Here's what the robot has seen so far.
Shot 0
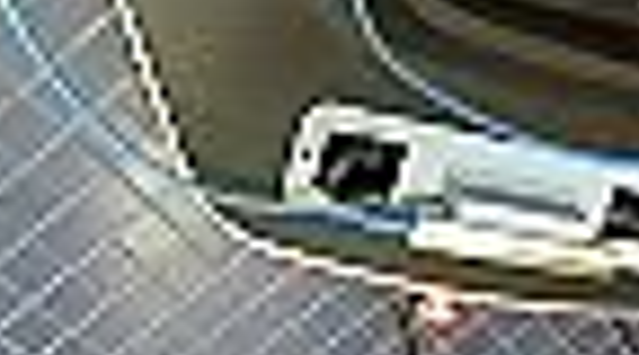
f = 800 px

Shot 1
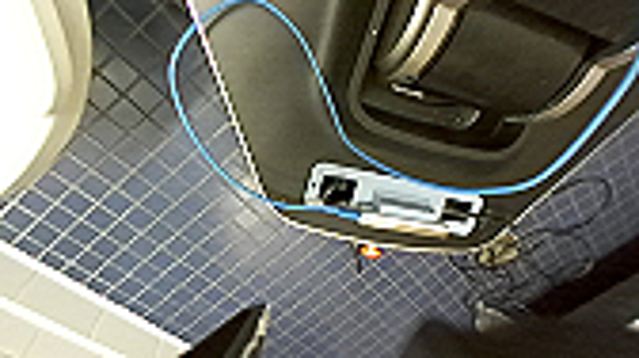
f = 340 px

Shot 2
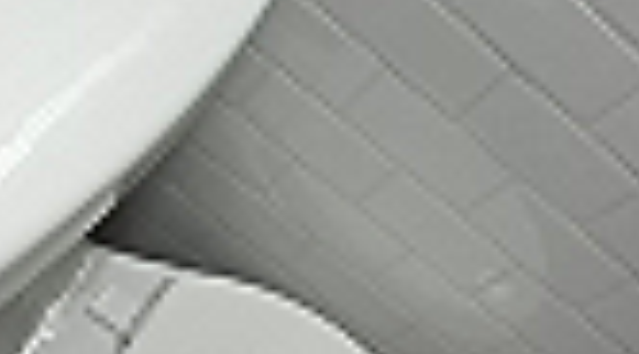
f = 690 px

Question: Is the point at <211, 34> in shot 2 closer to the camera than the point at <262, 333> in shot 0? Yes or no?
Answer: yes

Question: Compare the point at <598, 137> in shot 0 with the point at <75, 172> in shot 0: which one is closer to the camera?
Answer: point at <598, 137> in shot 0

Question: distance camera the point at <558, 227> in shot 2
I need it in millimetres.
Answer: 637

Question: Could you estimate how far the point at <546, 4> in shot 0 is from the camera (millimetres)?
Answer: 417

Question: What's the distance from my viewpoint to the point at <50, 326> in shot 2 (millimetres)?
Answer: 653

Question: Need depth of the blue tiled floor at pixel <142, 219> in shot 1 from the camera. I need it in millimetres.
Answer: 717

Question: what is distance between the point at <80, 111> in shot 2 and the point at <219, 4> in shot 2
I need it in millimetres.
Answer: 112

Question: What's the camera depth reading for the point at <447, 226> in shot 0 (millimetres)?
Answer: 365

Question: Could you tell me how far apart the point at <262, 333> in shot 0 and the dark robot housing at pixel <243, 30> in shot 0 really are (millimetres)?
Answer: 544

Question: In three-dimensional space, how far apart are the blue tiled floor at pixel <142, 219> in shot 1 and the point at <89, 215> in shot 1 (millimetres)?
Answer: 101

